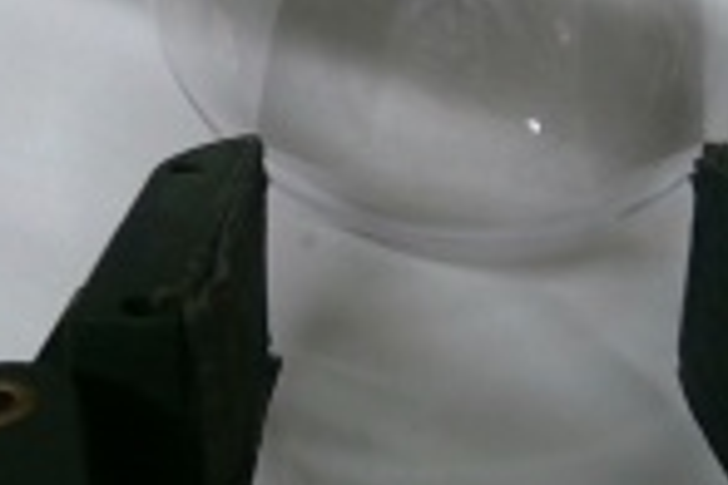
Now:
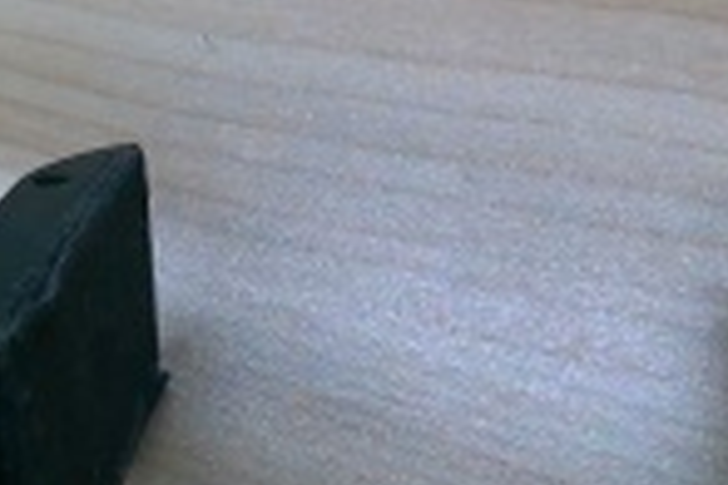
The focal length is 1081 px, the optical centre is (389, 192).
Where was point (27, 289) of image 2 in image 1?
on the gripper
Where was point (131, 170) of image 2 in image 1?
on the gripper
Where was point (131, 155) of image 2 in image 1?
on the gripper
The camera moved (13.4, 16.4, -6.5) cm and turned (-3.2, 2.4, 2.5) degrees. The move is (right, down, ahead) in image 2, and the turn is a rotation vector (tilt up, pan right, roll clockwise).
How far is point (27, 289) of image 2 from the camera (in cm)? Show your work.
In image 1: it moves with the camera, so can't triangulate
Estimated depth ≈ 7.0 cm
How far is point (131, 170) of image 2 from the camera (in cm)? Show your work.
In image 1: it moves with the camera, so can't triangulate
Estimated depth ≈ 8.9 cm
